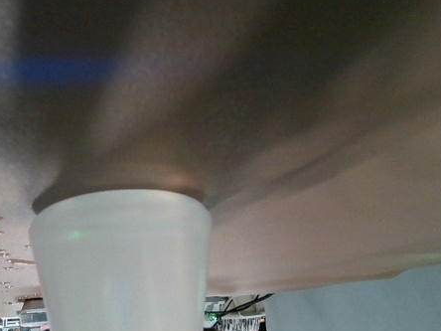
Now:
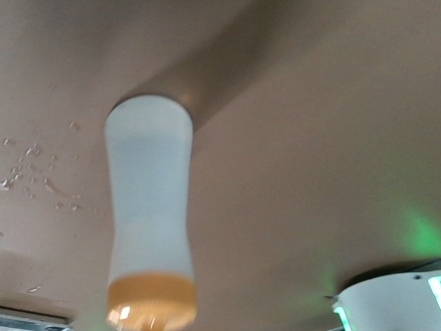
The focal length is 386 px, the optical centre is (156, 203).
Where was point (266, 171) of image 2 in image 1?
[379, 209]
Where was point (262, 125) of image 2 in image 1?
[372, 177]
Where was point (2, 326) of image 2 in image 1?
hidden
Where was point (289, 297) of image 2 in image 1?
[409, 259]
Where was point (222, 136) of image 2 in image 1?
[280, 198]
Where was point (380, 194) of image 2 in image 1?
out of view
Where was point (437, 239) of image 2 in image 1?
out of view
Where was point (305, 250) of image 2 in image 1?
out of view
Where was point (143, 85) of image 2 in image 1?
[64, 184]
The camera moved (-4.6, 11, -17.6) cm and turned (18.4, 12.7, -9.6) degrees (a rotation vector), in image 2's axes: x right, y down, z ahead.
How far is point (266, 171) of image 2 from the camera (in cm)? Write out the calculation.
In image 1: (379, 209)
Lens distortion: small
With the camera's turn undone = (379, 209) rotated by (-18.4, -12.7, 9.6) degrees = (273, 361)
Disparity in y = 361 - 171 = 190 px
Pixels from centre = 361 - 203 = 158 px
Depth = (focal length * move down - pixels from centre * move ahead) / disparity = (386 * 11 - 158 * (-17.6)) / 190 = (4246 - (-2780.8)) / 190 = 7026.8 / 190 = 37.0 cm
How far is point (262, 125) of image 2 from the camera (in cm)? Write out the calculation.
In image 1: (372, 177)
Lens distortion: small
With the camera's turn undone = (372, 177) rotated by (-18.4, -12.7, 9.6) degrees = (268, 328)
Disparity in y = 328 - 125 = 203 px
Pixels from centre = 328 - 203 = 125 px
Depth = (focal length * move down - pixels from centre * move ahead) / disparity = (386 * 11 - 125 * (-17.6)) / 203 = (4246 - (-2200)) / 203 = 6446 / 203 = 31.8 cm
